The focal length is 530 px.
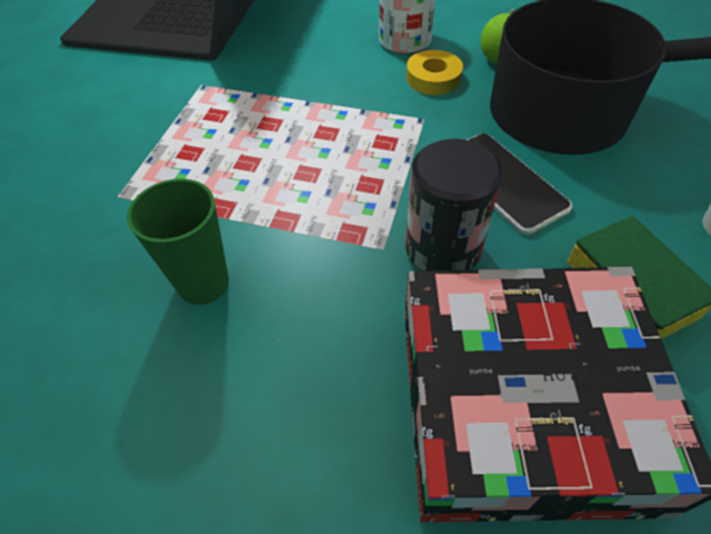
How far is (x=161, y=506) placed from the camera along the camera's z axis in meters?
0.387

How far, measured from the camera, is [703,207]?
0.551 meters

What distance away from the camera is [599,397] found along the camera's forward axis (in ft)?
1.177

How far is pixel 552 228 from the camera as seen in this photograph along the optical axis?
0.538 metres

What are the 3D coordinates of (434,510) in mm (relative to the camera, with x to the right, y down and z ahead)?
(52, 158, 347)

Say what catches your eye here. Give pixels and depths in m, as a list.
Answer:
- can (451, 204): 0.422 m
- box (546, 399): 0.359 m
- cup (187, 253): 0.422 m
- pot (578, 53): 0.672 m

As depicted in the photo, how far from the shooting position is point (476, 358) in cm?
37.8

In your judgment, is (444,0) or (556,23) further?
(444,0)

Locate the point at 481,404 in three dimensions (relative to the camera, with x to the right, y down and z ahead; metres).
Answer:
(0.085, 0.092, 0.358)

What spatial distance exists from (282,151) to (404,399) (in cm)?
32.8

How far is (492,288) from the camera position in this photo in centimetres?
41.4

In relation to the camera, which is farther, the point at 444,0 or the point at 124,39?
the point at 444,0

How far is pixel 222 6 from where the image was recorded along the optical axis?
26.47 inches

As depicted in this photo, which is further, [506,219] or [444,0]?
[444,0]

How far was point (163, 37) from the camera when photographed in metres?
0.751

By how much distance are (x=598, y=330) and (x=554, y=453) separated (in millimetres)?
102

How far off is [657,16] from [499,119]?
363 millimetres

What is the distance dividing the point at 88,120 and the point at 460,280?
0.516 meters
